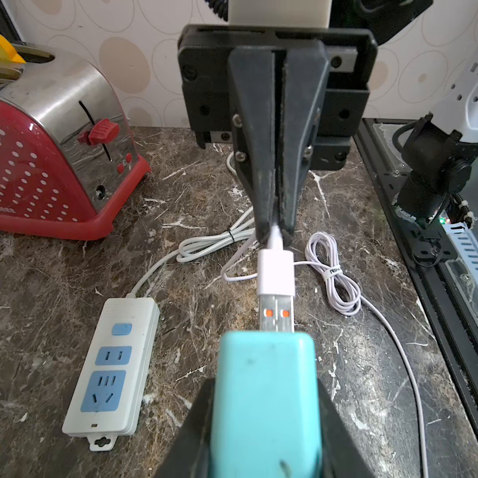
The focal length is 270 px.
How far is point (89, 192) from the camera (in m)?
0.365
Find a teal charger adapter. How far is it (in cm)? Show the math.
Location: (264, 394)
Endpoints: (213, 404), (319, 404)
Size in pixels = 319 - 213 = 106 px
Real size ≈ 2.6 cm
Distance = focal length · real size / size in pixels = 270 · 2.6 / 106 = 6.6 cm
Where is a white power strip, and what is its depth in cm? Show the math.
Location: (110, 368)
Endpoints: (84, 361), (145, 382)
Size in pixels = √((145 - 84)² + (382 - 361)²) = 65 px
Real size ≈ 6.5 cm
Distance = focal length · real size / size in pixels = 270 · 6.5 / 65 = 27.0 cm
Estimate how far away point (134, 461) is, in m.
0.254
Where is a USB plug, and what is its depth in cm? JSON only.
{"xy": [276, 271], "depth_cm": 9.6}
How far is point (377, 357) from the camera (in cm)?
32.1
